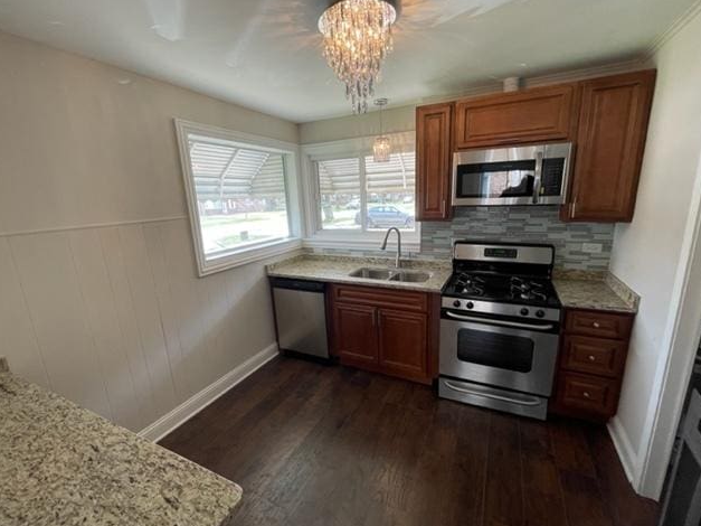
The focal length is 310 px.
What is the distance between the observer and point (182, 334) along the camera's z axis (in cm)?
232

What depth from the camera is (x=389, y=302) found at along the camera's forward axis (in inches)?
102

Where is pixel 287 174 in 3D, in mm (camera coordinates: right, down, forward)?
(-695, -987, 3501)

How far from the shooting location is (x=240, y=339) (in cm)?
285

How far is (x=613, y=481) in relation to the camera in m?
1.72

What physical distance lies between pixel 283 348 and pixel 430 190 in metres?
2.10

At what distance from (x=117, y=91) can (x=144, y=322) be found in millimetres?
1418

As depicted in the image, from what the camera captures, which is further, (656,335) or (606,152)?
(606,152)

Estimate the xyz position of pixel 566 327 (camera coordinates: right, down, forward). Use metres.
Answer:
(1.42, 0.42, 2.06)

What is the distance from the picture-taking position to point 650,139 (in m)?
1.88

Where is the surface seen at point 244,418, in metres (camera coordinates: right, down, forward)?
(-0.80, 1.16, 2.35)

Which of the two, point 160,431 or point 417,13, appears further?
point 160,431

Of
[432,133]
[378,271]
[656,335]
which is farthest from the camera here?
[378,271]

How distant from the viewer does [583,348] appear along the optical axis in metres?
2.04

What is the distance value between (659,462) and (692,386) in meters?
0.44

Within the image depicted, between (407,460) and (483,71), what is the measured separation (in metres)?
2.59

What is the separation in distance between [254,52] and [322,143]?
5.27 feet

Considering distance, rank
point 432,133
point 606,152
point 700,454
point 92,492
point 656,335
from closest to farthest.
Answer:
1. point 92,492
2. point 700,454
3. point 656,335
4. point 606,152
5. point 432,133

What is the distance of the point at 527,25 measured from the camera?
1559 millimetres

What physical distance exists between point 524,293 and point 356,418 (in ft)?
4.94

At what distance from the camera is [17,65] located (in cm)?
147

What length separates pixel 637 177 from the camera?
1.99m

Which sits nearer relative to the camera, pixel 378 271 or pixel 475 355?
pixel 475 355
